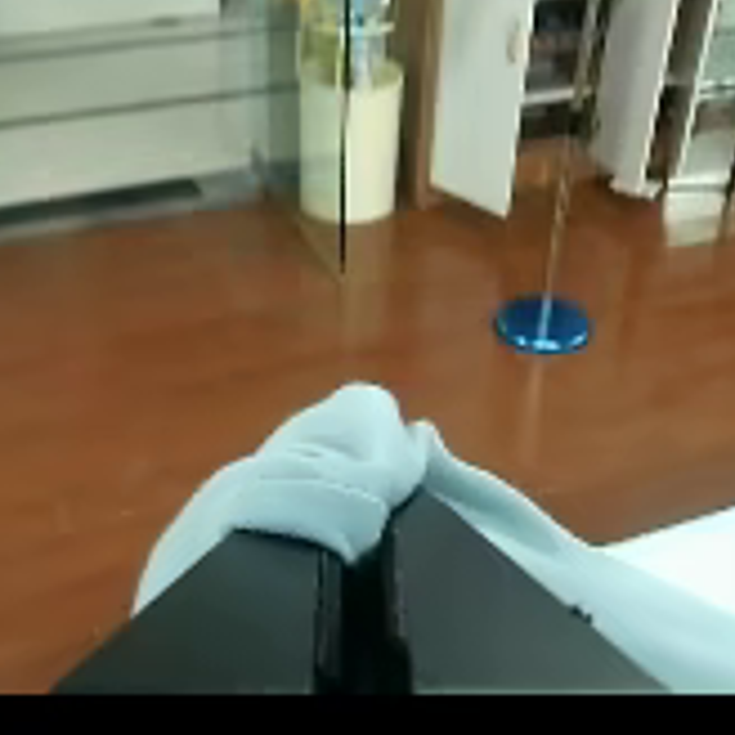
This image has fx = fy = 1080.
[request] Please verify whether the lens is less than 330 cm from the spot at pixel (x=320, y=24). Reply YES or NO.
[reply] YES
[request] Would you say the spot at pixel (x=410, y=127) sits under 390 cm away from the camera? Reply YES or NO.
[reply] YES
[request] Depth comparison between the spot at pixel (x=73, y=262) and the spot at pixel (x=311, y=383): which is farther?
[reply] The spot at pixel (x=73, y=262), I'd say.
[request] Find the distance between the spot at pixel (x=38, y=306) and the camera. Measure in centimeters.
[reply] Roughly 242 cm.
